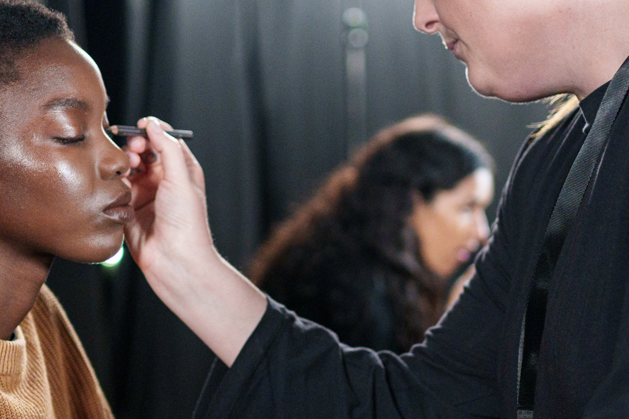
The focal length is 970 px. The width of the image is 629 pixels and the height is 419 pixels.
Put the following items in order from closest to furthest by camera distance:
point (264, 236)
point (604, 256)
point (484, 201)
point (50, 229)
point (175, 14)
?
point (604, 256) < point (50, 229) < point (484, 201) < point (175, 14) < point (264, 236)

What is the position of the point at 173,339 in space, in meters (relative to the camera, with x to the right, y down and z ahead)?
(-0.58, 0.54, 3.98)

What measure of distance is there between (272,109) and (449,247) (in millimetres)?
2408

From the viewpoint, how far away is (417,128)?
2.98m

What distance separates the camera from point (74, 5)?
2723 millimetres

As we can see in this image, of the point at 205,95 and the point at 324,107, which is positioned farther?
the point at 324,107

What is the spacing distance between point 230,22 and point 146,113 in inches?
44.2

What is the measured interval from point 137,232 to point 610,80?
0.64m

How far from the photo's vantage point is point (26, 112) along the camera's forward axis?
1.11m

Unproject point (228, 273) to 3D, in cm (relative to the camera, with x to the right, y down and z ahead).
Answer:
(-11, 8, 123)

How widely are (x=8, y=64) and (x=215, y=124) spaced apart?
3205 mm

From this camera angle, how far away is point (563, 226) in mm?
927

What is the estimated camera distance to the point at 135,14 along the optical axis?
11.8 feet

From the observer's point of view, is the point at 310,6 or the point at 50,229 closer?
the point at 50,229

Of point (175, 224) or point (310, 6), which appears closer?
point (175, 224)

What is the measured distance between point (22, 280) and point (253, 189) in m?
3.53

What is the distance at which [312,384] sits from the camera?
1.19 m

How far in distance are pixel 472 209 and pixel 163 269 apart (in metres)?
1.85

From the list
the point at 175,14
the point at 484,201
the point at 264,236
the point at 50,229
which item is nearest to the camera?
the point at 50,229

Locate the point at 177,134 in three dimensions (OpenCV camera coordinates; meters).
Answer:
(-0.19, -0.10, 1.36)

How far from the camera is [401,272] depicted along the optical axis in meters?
2.73

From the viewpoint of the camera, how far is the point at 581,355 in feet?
2.64

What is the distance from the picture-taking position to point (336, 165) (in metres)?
5.16
